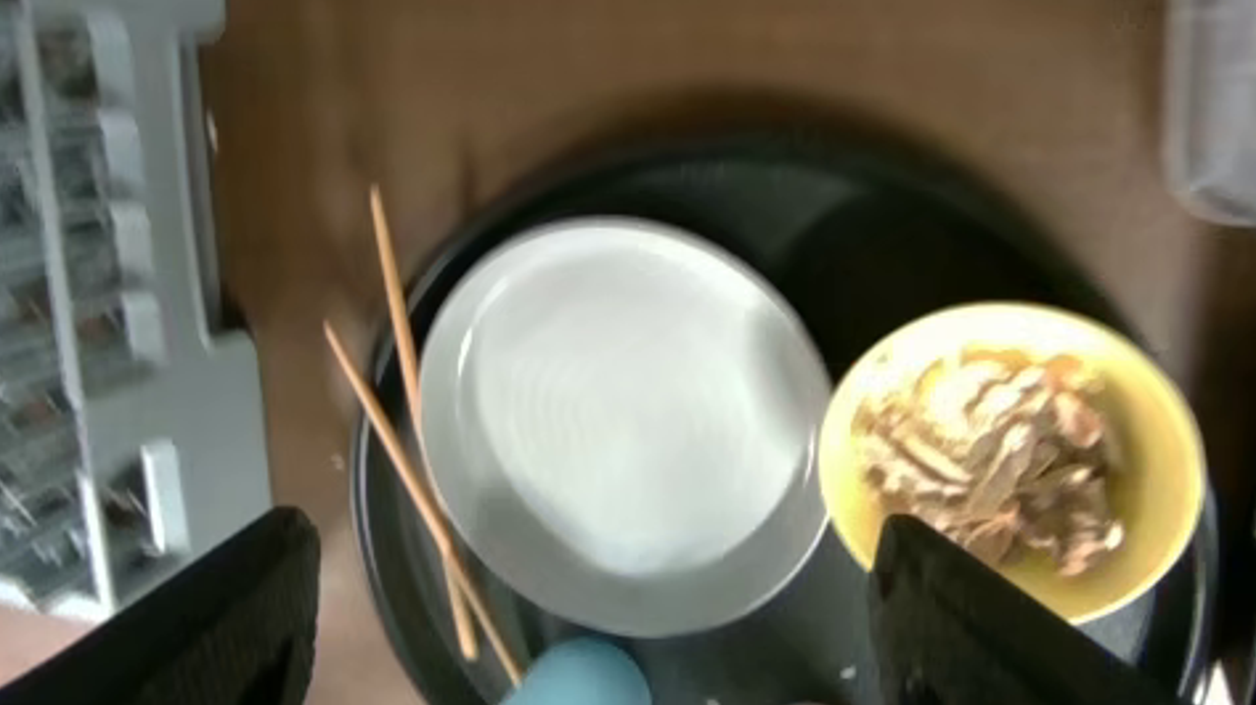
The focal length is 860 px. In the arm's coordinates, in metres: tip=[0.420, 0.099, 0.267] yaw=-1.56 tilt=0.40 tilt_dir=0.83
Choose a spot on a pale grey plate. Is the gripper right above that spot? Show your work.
Pale grey plate: at (629, 388)
Going straight down, the gripper lands at: (790, 227)
Gap right in the image ≈ -0.068 m
Gap up in the image ≈ -0.076 m
Image right, in the arm's axes = (cos(yaw), sin(yaw)) = (cos(-1.56), sin(-1.56)) = (0.011, -1.000)
Image up, in the arm's axes = (-sin(yaw), cos(yaw)) = (1.000, 0.011)
Move = gap right × image right + gap up × image up = -0.068 × (0.011, -1.000) + (-0.076) × (1.000, 0.011) = (-0.077, 0.067) m
Goal = tip + move = (0.420, 0.099) + (-0.077, 0.067) = (0.343, 0.166) m
Distance to move = √((-0.077)² + 0.067²) = 0.102 m
Lined up (within 0.02 m)? 0.102 ≥ 0.02, so no
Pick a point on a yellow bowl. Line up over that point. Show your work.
Yellow bowl: at (1159, 481)
Going straight down, the gripper lands at: (790, 227)
Gap right in the image ≈ 0.132 m
Gap up in the image ≈ -0.078 m
Image right, in the arm's axes = (cos(yaw), sin(yaw)) = (cos(-1.56), sin(-1.56)) = (0.011, -1.000)
Image up, in the arm's axes = (-sin(yaw), cos(yaw)) = (1.000, 0.011)
Move = gap right × image right + gap up × image up = 0.132 × (0.011, -1.000) + (-0.078) × (1.000, 0.011) = (-0.077, -0.133) m
Goal = tip + move = (0.420, 0.099) + (-0.077, -0.133) = (0.343, -0.034) m
Distance to move = √((-0.077)² + (-0.133)²) = 0.154 m
Lined up already (within 0.02 m)? 0.154 ≥ 0.02, so no
